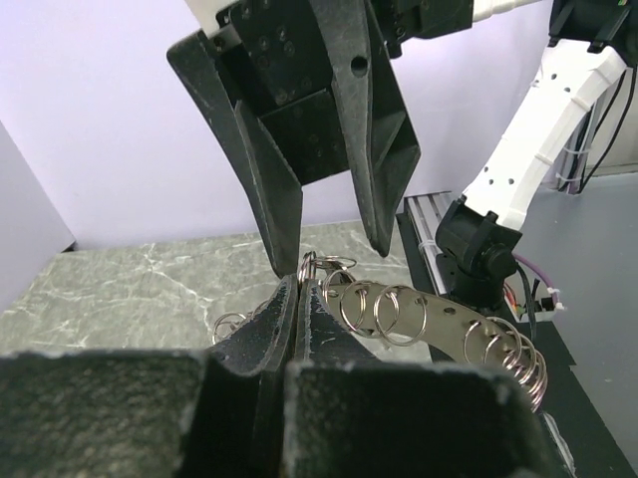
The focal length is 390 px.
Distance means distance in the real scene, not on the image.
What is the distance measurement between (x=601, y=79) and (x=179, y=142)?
629 millimetres

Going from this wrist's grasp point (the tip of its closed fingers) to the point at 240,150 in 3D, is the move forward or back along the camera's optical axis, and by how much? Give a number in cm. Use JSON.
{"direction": "forward", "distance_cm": 3.3}

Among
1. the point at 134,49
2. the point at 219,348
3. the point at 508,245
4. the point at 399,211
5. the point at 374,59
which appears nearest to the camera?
the point at 219,348

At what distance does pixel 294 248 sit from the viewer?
189 mm

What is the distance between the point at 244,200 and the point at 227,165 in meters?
0.080

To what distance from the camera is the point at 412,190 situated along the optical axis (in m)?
0.780

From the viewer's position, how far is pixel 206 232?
832mm

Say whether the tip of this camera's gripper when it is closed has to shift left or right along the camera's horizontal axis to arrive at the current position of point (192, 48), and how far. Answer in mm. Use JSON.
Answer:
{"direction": "left", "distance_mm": 51}

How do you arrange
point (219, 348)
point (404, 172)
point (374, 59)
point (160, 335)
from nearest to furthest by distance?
1. point (219, 348)
2. point (374, 59)
3. point (404, 172)
4. point (160, 335)

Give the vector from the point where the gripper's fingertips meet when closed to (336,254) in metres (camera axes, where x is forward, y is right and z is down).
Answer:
(0.523, 0.038, 0.005)

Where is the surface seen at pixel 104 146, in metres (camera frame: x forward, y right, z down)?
(0.719, -0.397, -0.176)

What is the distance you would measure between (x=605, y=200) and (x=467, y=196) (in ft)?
1.303

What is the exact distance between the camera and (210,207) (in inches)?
31.30

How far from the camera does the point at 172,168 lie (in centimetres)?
74.4

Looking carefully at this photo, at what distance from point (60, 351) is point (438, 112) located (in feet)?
2.383

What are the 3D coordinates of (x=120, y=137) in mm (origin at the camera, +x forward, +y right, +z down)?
(709, -362, -190)

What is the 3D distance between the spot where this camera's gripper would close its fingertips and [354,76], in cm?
8.9

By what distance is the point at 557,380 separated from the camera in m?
0.430

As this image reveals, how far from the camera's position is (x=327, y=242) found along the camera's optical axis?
706mm

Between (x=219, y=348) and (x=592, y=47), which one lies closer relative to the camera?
(x=219, y=348)

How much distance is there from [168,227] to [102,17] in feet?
1.282

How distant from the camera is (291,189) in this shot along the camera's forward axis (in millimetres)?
209

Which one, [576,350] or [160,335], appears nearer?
[576,350]

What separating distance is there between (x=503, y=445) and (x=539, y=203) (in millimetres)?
778

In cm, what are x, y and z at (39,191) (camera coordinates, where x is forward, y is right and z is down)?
(76.2, -54.9, -9.8)

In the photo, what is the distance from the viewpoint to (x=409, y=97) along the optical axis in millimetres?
671

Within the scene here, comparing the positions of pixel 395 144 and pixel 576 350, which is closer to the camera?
pixel 395 144
